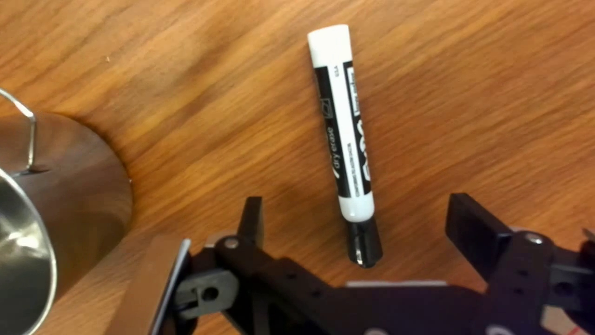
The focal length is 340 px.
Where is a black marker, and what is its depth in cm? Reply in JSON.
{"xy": [344, 135], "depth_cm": 16.9}
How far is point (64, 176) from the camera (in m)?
0.146
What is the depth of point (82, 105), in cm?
18.4
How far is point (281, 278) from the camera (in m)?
0.090
